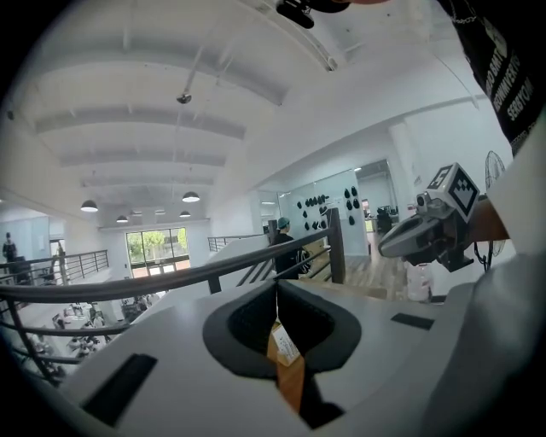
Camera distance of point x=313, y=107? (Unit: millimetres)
1692 mm

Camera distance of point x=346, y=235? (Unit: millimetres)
3375 mm

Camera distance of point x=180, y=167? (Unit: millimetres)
3702 mm

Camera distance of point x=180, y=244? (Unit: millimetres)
5304 mm

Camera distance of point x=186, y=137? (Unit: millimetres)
2698 mm

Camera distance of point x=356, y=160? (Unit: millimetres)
2799 mm

